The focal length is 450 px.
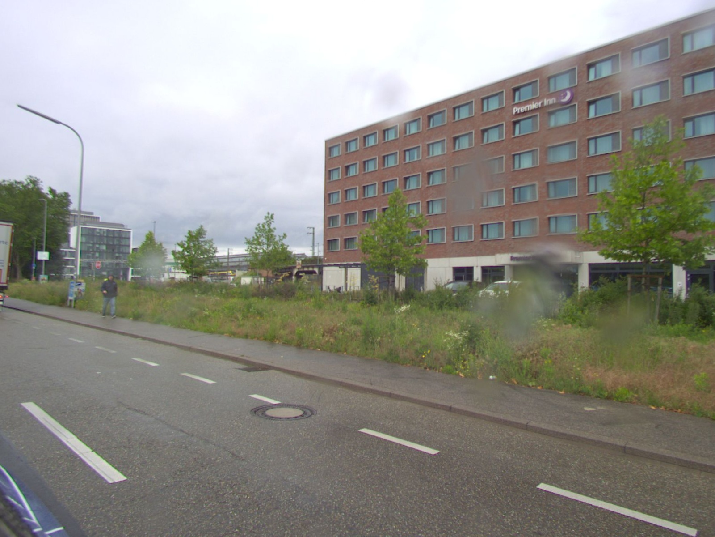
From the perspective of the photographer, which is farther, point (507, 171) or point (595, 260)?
point (507, 171)

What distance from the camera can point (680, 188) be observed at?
11258mm

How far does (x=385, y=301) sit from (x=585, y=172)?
86.2 feet

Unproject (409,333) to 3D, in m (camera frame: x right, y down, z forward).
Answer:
(1.17, 1.41, 10.02)

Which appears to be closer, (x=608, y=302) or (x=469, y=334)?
(x=469, y=334)

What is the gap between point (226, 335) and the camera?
12575 millimetres

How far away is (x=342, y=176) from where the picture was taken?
56.9m

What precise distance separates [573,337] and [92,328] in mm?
13761

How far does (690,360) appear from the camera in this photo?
667cm

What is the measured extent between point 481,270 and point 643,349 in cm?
3599

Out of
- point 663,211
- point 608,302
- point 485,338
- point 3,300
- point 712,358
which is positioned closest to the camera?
point 712,358

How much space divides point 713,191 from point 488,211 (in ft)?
99.7

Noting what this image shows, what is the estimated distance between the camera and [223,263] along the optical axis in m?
35.2

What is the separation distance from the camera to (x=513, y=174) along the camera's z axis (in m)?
40.1

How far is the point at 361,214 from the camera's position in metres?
54.1

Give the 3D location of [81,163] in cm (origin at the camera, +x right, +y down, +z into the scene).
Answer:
(-1380, -509, 2276)

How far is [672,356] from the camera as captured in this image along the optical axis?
7.04 metres

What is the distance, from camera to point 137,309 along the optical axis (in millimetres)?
17251

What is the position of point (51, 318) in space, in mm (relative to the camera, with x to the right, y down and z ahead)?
(-11760, 1884, 17575)

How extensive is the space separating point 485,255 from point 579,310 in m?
28.8

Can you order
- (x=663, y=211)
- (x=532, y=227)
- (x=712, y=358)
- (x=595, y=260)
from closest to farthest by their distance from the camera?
(x=712, y=358)
(x=663, y=211)
(x=595, y=260)
(x=532, y=227)

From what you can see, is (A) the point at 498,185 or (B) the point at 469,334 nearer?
(B) the point at 469,334

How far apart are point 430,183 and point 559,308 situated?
3258 cm
